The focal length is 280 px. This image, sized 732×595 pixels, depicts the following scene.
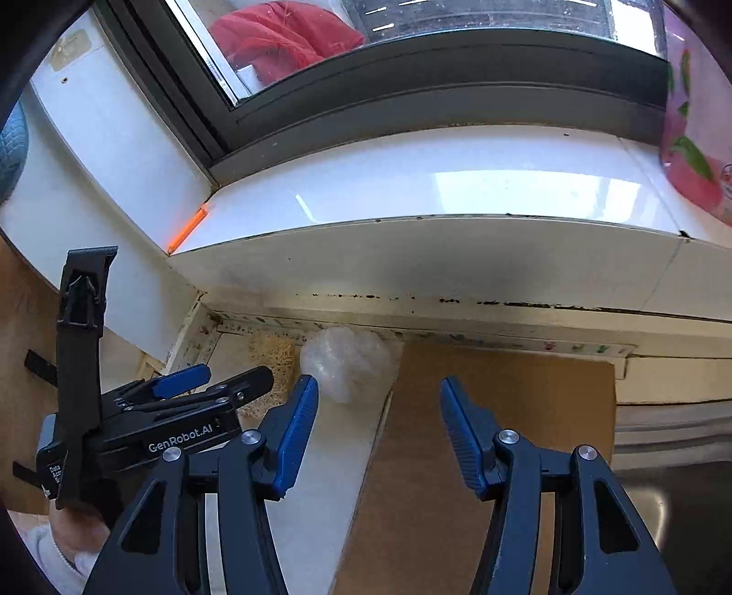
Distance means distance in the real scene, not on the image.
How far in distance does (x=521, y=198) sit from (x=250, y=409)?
264 mm

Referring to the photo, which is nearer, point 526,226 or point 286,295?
point 526,226

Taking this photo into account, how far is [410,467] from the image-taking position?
0.180m

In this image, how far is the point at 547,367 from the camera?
181mm

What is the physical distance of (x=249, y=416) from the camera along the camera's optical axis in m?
0.242

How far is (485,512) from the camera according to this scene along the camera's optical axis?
0.146 metres

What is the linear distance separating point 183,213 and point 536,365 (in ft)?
1.316

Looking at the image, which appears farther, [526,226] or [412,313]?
[412,313]

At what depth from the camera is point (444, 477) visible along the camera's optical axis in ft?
0.555

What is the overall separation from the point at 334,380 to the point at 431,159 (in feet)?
0.578

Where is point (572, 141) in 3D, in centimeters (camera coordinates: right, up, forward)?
(15.0, 12.9, 14.9)

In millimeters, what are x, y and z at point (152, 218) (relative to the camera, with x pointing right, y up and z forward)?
(-257, 108, 243)

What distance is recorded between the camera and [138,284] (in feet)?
0.814

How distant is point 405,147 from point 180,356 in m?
0.343

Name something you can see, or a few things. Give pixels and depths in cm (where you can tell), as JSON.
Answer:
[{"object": "pink bottle", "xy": [696, 151]}, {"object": "brown board", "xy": [498, 410]}, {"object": "loofah", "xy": [272, 353], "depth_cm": 26.7}, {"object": "steel sink", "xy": [664, 462]}, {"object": "plastic wad", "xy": [348, 362], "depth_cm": 21.2}]

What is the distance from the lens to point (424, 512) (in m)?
0.160

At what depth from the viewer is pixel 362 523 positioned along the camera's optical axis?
16.7cm

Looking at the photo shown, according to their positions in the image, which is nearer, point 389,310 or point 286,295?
point 389,310
